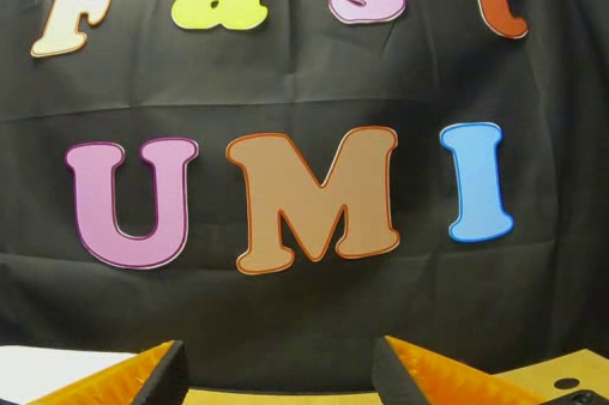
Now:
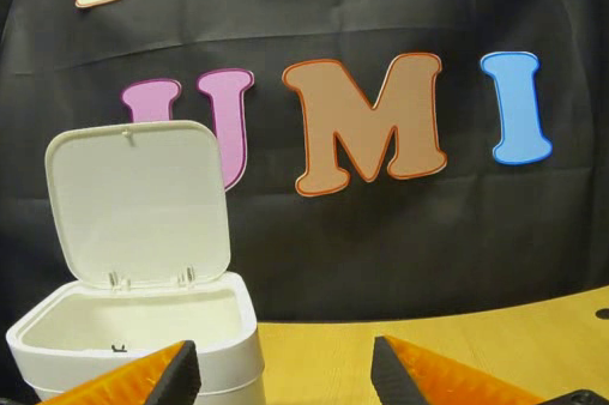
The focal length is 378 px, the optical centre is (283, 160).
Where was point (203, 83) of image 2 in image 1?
[146, 151]
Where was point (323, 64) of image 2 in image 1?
[270, 137]
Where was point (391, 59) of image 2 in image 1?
[344, 133]
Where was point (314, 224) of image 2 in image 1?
[257, 301]
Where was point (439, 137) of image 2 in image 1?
[392, 215]
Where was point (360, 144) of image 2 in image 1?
[306, 223]
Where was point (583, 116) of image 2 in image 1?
[547, 189]
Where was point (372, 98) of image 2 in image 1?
[321, 175]
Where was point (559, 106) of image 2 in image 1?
[522, 178]
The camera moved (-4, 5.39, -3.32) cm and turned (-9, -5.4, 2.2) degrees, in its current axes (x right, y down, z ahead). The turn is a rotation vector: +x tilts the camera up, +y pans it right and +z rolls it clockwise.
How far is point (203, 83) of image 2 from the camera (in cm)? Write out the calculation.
Match in image 1: (146, 151)
Lens distortion: too large to triangulate
Depth ≈ 76.6 cm
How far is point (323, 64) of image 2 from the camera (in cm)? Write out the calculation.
Match in image 1: (270, 137)
Lens distortion: too large to triangulate
Depth ≈ 71.0 cm
